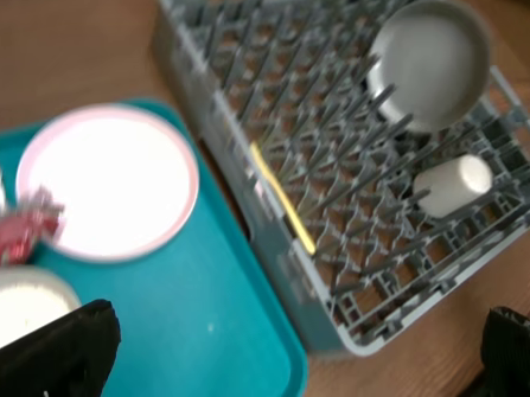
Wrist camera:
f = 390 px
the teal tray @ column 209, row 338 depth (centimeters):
42.3
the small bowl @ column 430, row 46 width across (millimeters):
157
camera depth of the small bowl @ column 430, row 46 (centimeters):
55.5
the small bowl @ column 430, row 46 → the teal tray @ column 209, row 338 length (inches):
19.2
